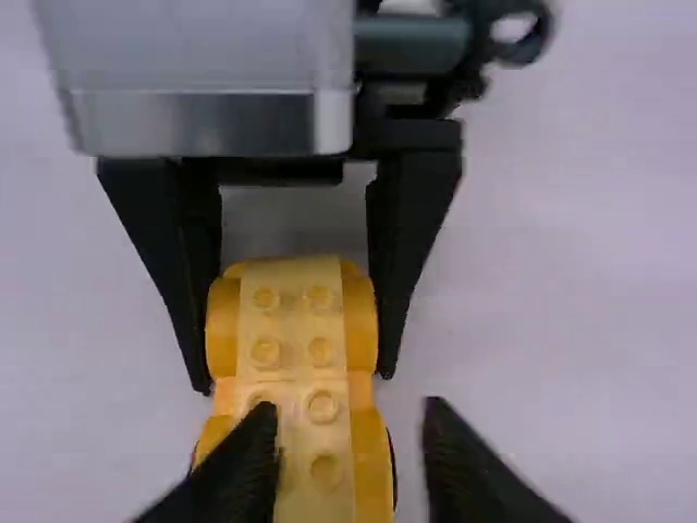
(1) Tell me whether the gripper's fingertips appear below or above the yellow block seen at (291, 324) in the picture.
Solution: Below.
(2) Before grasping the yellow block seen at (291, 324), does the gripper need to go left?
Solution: Yes.
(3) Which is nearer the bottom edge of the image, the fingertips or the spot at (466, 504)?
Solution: The spot at (466, 504).
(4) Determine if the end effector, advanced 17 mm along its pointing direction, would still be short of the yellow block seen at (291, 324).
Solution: Yes.
